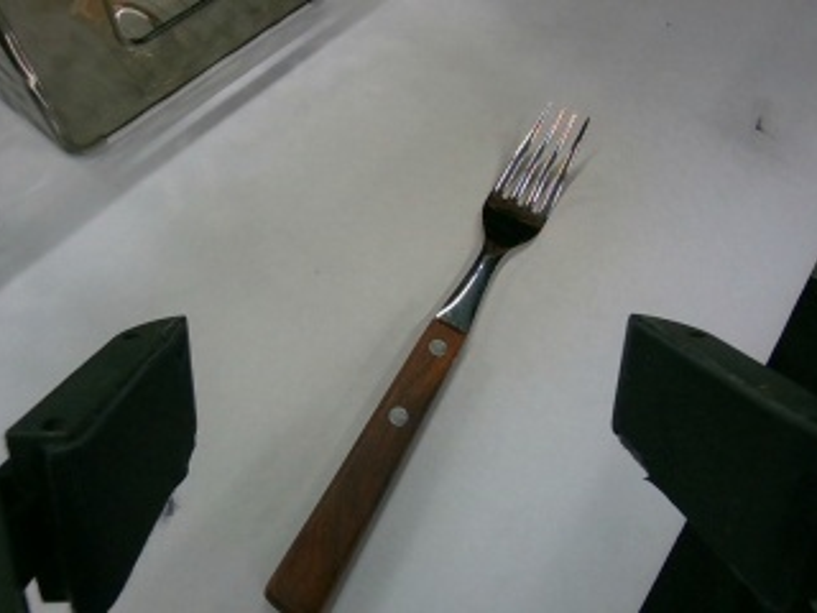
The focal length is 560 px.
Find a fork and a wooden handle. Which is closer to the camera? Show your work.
Fork: pixel (529, 185), depth: about 22.6 cm
Wooden handle: pixel (305, 581), depth: about 15.2 cm
Compare the depths: 15.2 < 22.6
Answer: wooden handle
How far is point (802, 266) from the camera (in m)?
0.218
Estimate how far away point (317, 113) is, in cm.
23.6
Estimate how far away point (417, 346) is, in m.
0.183
